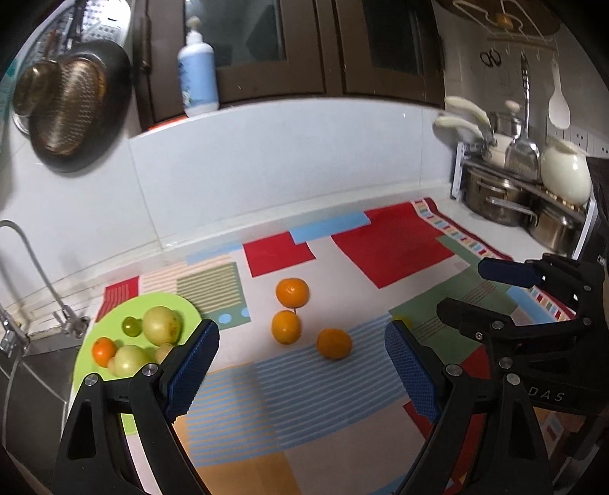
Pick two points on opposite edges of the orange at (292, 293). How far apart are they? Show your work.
Actual size ≈ 4.0 cm
Endpoints: (276, 293), (309, 293)
Size in the image = 309 − 276 = 33 px
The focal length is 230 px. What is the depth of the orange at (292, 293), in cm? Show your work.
Distance = focal length × actual size / size in the image = 230 × 4.0 / 33 = 27.9 cm
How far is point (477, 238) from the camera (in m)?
0.370
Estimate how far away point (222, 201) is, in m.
0.370
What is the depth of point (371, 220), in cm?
43.1
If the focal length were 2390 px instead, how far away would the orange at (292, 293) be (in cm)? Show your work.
Distance = focal length × actual size / size in the image = 2390 × 4.0 / 33 = 289.7 cm
